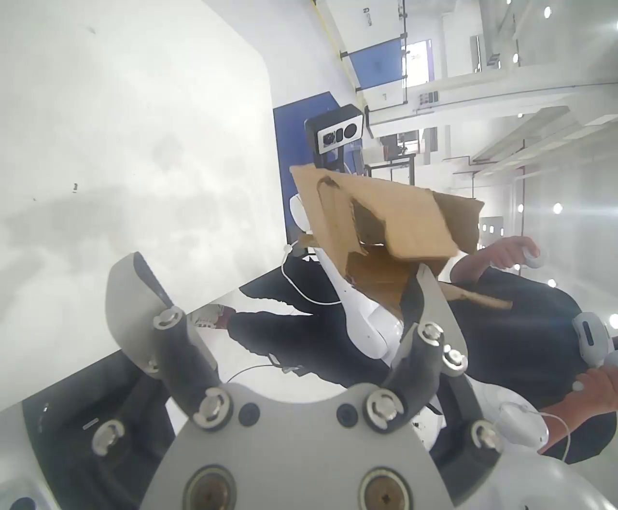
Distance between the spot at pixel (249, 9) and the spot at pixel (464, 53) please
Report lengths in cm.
530.3 centimeters
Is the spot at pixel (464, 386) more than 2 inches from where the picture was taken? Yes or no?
yes
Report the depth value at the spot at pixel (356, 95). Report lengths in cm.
473.1 centimeters
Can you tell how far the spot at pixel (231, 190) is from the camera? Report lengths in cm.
50.8 centimeters
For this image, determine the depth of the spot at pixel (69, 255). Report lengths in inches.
9.8 inches
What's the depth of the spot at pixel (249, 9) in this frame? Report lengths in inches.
66.3 inches
